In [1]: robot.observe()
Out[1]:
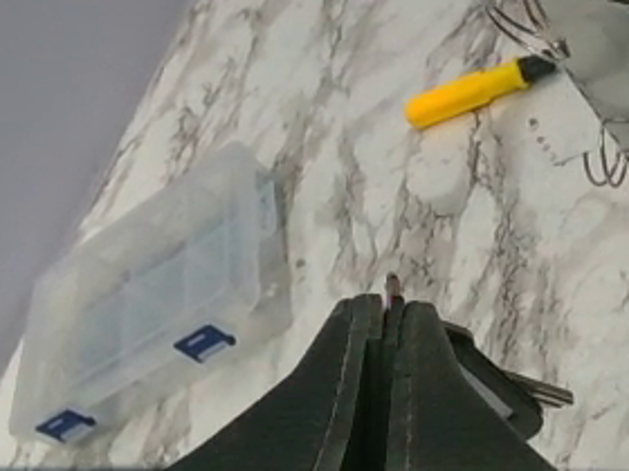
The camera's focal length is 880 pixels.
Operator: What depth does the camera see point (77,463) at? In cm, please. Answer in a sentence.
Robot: The camera is separated from point (77,463) by 59.4 cm.
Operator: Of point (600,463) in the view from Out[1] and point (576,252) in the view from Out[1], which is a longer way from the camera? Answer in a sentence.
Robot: When point (600,463) in the view from Out[1] and point (576,252) in the view from Out[1] are compared by camera distance, the farther is point (576,252) in the view from Out[1].
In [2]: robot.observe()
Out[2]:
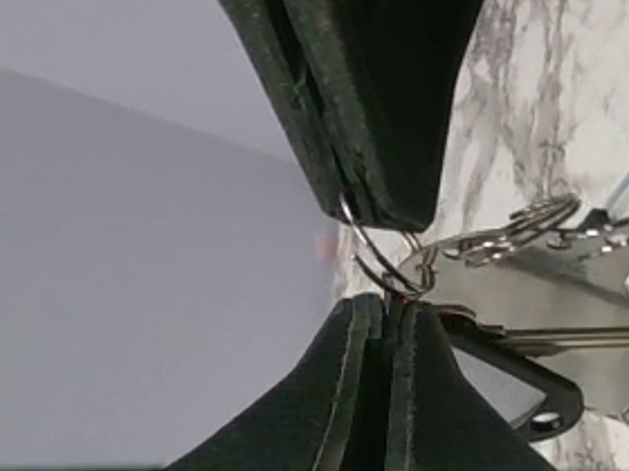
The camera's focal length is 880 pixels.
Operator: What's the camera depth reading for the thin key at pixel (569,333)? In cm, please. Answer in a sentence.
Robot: The distance between the lens and the thin key at pixel (569,333) is 16.7 cm.
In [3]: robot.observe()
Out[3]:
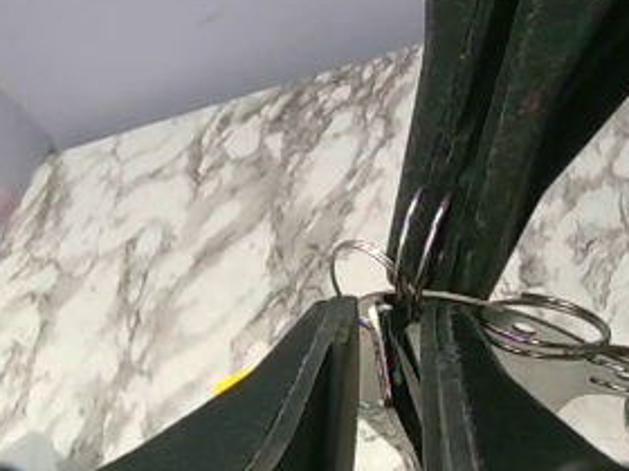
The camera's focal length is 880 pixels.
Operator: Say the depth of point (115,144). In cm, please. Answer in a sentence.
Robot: From the viewpoint of this photo, point (115,144) is 91.8 cm away.
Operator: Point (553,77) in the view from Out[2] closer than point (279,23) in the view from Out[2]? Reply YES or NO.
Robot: NO.
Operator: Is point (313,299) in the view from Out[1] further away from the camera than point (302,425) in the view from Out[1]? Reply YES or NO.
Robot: YES.
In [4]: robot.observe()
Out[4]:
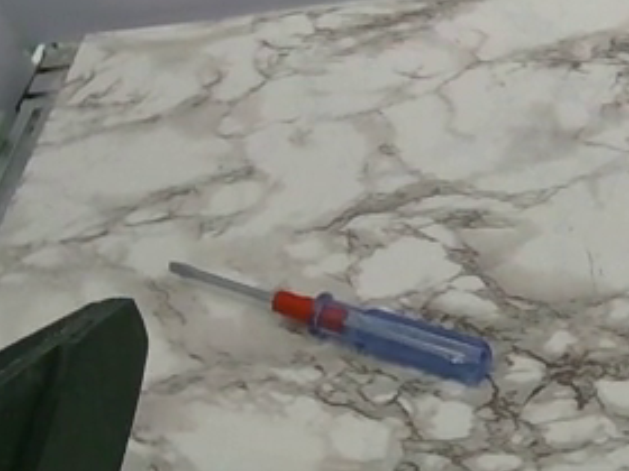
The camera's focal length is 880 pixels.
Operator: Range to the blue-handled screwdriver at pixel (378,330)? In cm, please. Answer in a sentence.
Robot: The distance between the camera and the blue-handled screwdriver at pixel (378,330) comes out to 44.6 cm.
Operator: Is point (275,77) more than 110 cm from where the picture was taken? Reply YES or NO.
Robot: NO.
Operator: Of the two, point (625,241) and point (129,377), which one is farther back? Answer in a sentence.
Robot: Looking at point (625,241) and point (129,377), the one further back is point (625,241).
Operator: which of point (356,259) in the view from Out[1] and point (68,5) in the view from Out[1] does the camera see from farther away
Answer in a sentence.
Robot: Out of point (356,259) in the view from Out[1] and point (68,5) in the view from Out[1], the one further from the camera is point (68,5) in the view from Out[1].
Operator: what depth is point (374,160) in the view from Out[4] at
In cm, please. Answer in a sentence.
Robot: The depth at point (374,160) in the view from Out[4] is 54.5 cm.
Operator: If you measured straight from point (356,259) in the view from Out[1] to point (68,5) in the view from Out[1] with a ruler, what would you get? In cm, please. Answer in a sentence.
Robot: The distance separating point (356,259) in the view from Out[1] and point (68,5) in the view from Out[1] is roughly 40.7 cm.
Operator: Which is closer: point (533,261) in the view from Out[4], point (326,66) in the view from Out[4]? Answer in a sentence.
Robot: Of point (533,261) in the view from Out[4] and point (326,66) in the view from Out[4], nearest the camera position is point (533,261) in the view from Out[4].
